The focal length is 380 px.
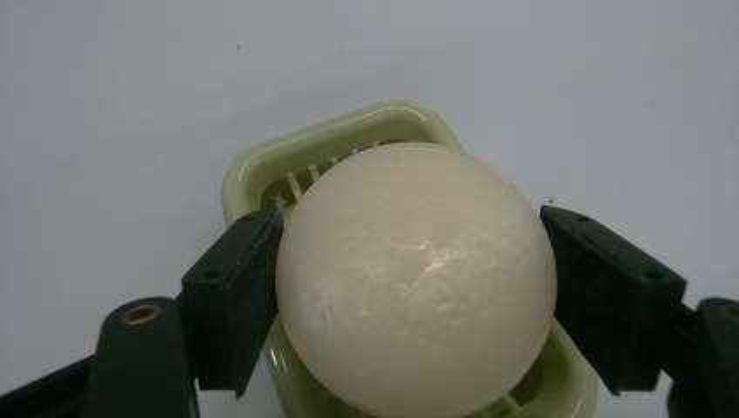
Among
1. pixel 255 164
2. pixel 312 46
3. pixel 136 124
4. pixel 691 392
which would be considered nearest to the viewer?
pixel 691 392

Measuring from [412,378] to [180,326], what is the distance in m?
0.041

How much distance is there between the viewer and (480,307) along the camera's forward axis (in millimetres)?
72

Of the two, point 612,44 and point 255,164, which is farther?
point 612,44

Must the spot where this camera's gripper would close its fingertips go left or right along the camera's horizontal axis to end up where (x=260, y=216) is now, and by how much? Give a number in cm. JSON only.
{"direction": "left", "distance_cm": 3.6}

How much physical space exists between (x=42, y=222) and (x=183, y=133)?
0.220 ft

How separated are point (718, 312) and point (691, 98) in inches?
6.80

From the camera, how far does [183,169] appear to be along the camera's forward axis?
16.6cm

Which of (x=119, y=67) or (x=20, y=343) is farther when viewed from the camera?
(x=119, y=67)

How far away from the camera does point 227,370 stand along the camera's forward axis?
0.068 m

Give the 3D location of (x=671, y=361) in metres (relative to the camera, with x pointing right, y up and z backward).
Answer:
(0.054, -0.027, -0.066)

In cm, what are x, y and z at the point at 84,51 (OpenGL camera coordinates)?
(-15.0, 8.3, -19.8)

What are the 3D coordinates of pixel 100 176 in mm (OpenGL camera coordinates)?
(-118, 14, -165)

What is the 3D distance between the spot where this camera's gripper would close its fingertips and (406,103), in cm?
5.3

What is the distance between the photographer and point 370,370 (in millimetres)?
69

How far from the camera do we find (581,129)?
17.5cm

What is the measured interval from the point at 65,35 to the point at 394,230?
0.764 feet

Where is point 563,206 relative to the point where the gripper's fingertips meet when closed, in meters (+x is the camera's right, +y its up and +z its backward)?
(0.072, 0.007, -0.046)

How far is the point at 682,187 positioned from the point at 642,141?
26 millimetres

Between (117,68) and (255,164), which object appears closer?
(255,164)

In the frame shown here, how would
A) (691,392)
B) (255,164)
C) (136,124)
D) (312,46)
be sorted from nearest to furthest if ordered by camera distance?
(691,392), (255,164), (136,124), (312,46)

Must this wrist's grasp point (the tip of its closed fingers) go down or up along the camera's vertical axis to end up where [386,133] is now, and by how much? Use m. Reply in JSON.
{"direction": "up", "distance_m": 0.035}

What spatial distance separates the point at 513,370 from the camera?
73 millimetres

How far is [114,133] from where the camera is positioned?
17.5cm

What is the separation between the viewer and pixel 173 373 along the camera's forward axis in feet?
0.169

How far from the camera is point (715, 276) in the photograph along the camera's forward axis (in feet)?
0.475
